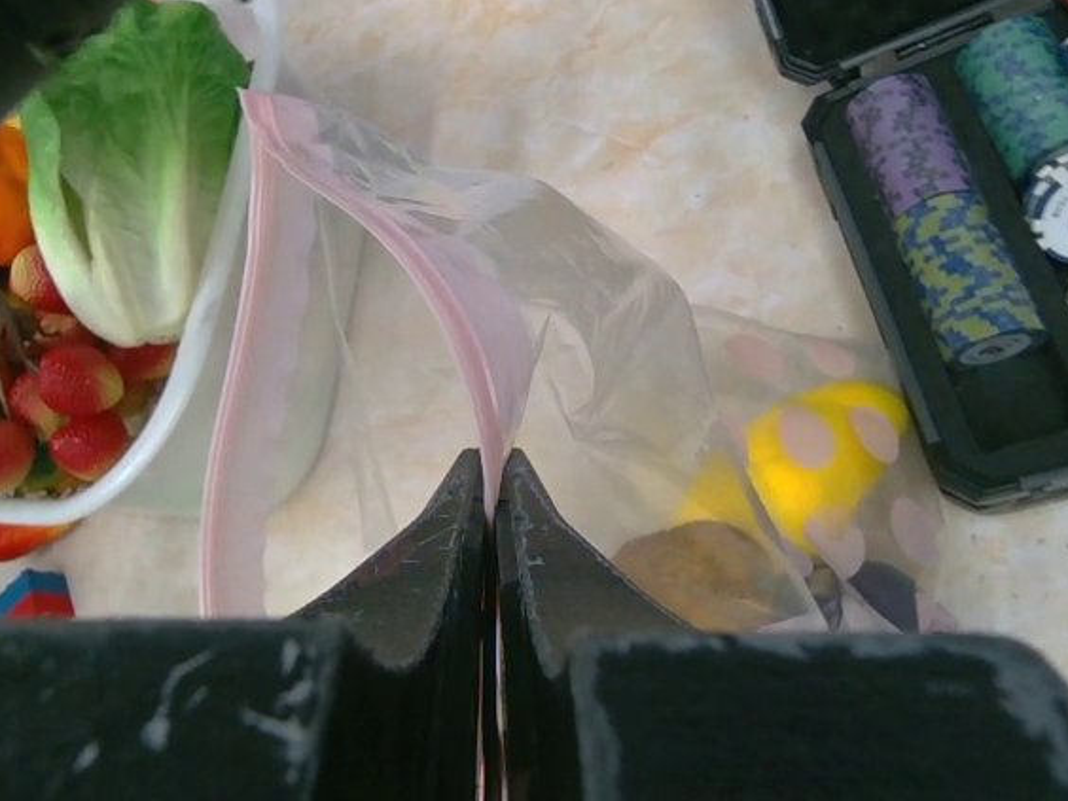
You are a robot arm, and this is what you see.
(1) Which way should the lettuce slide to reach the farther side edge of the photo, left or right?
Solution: right
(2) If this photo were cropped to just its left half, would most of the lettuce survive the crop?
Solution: yes
